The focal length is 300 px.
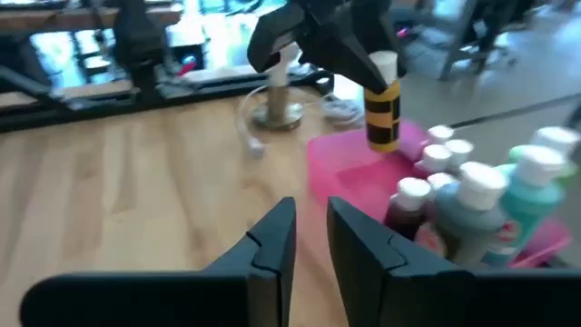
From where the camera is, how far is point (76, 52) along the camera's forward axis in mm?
2262

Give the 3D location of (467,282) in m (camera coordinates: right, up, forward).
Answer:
(0.024, -0.016, 0.039)

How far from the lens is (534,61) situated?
11.856 feet

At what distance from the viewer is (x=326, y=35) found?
0.773 feet

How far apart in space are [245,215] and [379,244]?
12.97 inches

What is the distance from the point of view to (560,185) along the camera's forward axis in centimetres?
26.2

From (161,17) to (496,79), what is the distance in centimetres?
333.6

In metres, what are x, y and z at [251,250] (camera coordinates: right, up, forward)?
(-0.009, -0.020, 0.066)

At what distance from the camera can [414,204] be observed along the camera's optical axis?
28.7 cm

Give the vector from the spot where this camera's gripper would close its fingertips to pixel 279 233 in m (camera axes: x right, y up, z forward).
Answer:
(-0.013, 0.000, -0.034)

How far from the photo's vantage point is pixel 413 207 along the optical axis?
28.8 centimetres

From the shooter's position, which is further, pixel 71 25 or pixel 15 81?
pixel 71 25

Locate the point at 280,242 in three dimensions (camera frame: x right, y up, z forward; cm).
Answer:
(-0.2, -2.0, 7.0)

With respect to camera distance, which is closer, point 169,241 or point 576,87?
point 169,241

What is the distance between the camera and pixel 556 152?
0.232m

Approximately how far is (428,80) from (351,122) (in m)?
2.971

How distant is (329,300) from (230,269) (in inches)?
10.79

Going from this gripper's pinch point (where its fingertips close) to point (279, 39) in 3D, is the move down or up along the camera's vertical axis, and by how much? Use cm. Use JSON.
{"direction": "up", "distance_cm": 10.6}

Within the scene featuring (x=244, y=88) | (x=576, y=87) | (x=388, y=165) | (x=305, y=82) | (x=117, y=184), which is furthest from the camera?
(x=576, y=87)

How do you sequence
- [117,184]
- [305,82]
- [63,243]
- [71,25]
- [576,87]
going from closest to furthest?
1. [63,243]
2. [117,184]
3. [305,82]
4. [71,25]
5. [576,87]

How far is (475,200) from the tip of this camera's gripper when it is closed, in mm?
156

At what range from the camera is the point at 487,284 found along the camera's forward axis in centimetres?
3.6

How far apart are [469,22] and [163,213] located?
11.363ft

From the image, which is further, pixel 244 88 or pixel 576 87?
pixel 576 87

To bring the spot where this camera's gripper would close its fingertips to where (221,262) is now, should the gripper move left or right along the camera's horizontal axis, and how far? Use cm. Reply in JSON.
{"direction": "left", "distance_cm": 2.5}

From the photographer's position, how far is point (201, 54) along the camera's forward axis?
2226 millimetres

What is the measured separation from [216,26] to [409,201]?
15.019 ft
